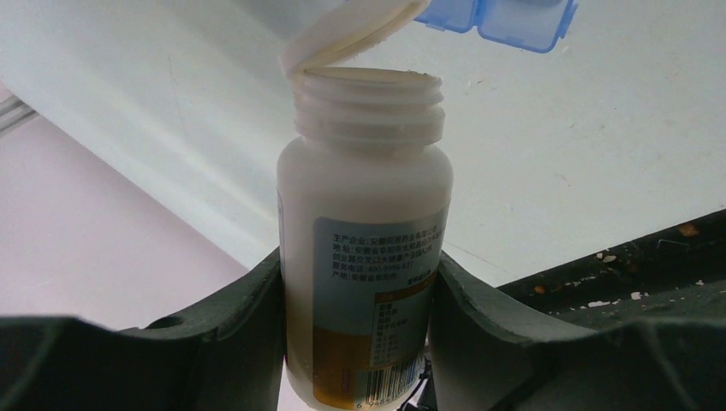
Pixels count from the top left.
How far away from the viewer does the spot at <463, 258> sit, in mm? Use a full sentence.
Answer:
Along the camera's viewing axis, the spot at <463, 258> is 276 mm out.
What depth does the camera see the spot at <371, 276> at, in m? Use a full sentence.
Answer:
Seen from the camera, the spot at <371, 276> lies at a depth of 0.093 m.
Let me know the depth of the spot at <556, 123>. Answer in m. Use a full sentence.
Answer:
The camera sees the spot at <556, 123> at a depth of 0.164 m.
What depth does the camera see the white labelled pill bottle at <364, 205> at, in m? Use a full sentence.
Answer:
Relative to the camera, the white labelled pill bottle at <364, 205> sits at a depth of 0.086 m.
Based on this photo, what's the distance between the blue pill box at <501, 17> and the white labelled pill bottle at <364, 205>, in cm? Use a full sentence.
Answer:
Taking depth into account, the blue pill box at <501, 17> and the white labelled pill bottle at <364, 205> are 9.2 cm apart.
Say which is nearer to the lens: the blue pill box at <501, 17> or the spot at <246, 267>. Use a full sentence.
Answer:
Between the blue pill box at <501, 17> and the spot at <246, 267>, the one that comes first in depth is the blue pill box at <501, 17>.
